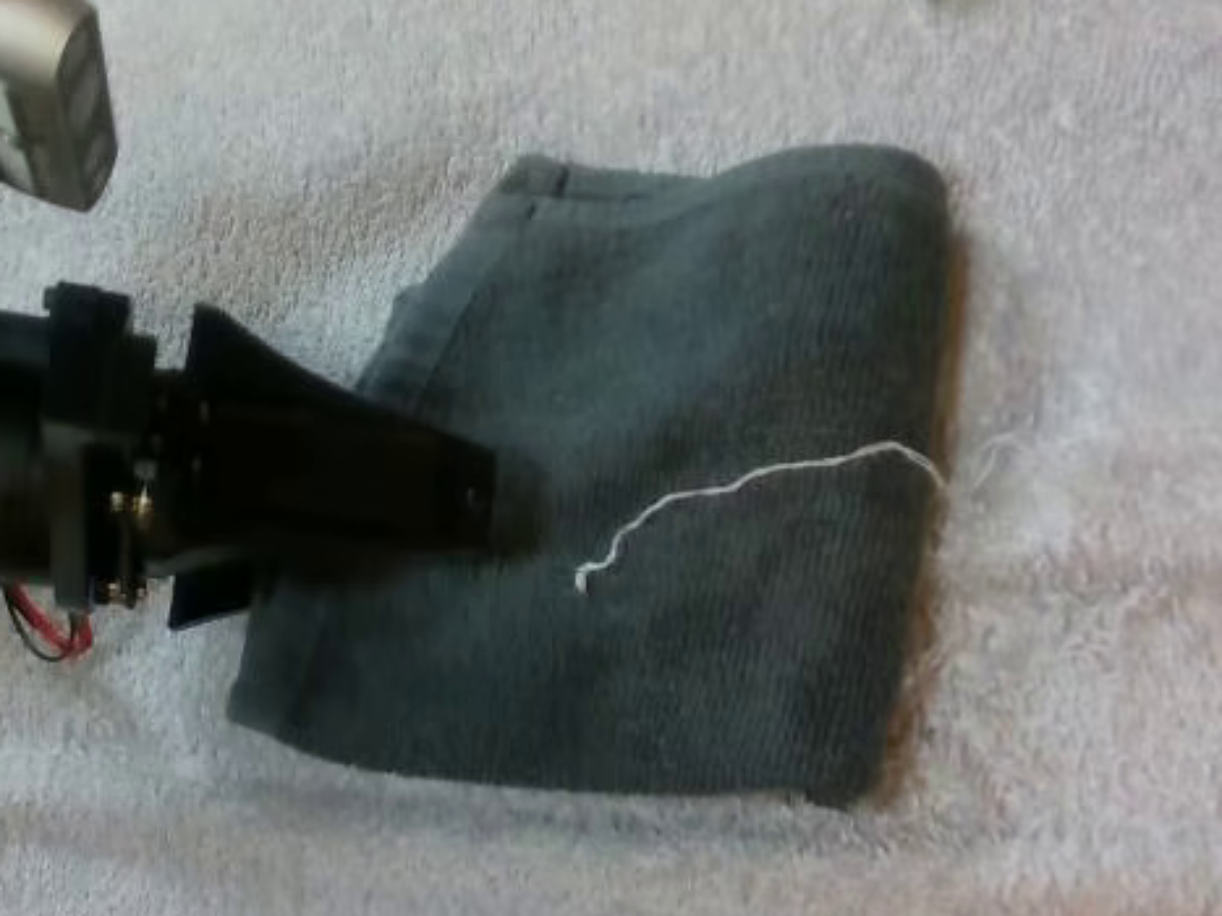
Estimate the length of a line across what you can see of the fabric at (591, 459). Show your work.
Physical size ~ 15.4 cm
Endpoints: (568, 789), (612, 173)
Size in the image = sqrt((612 - 568)**2 + (789 - 173)**2) = 618 px
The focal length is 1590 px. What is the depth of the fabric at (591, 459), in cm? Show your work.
Depth = focal length * physical size / size in the image = 1590 * 15.4 / 618 = 39.6 cm
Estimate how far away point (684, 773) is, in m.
0.341
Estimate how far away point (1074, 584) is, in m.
0.322
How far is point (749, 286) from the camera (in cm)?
35.4
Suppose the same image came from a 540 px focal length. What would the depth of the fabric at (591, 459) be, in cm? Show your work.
Depth = focal length * physical size / size in the image = 540 * 15.4 / 618 = 13.5 cm
